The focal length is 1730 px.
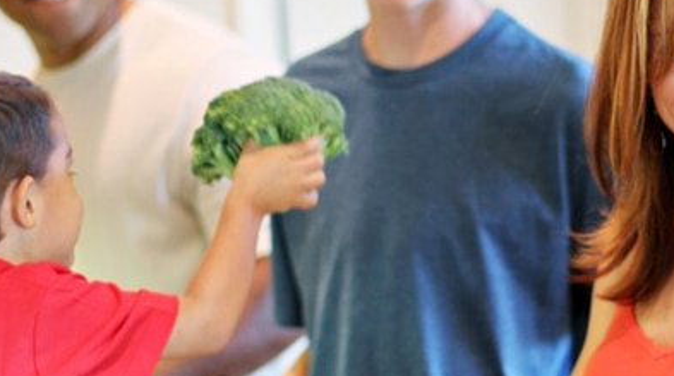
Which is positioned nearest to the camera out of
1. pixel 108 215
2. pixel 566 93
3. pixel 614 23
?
pixel 614 23

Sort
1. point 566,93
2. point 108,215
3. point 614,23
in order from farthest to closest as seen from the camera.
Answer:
point 108,215, point 566,93, point 614,23

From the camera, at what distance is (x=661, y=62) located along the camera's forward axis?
60.2 inches

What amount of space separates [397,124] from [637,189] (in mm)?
404

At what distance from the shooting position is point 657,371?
152 centimetres

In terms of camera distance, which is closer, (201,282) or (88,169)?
(201,282)

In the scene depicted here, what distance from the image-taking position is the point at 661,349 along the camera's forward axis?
1.55 metres

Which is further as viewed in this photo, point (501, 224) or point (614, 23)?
point (501, 224)

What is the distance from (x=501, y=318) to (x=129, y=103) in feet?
2.14

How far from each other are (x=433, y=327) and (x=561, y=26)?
4.08 feet

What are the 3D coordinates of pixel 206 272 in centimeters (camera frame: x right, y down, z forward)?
(-13, 8, 174)

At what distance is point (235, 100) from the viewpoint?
180 cm

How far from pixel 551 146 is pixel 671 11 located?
414mm

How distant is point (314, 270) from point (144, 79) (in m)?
0.42

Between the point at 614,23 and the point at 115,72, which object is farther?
the point at 115,72

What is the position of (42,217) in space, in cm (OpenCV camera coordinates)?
(-28, 3, 166)

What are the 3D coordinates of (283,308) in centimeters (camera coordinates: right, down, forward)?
(-7, 15, 216)

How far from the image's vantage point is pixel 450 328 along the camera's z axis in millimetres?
1929

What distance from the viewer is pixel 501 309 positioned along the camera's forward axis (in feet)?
6.26

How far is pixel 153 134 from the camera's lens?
2.27 m

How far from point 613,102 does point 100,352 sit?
0.53 m

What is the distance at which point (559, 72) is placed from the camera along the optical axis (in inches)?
75.8

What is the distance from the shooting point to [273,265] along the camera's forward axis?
214cm
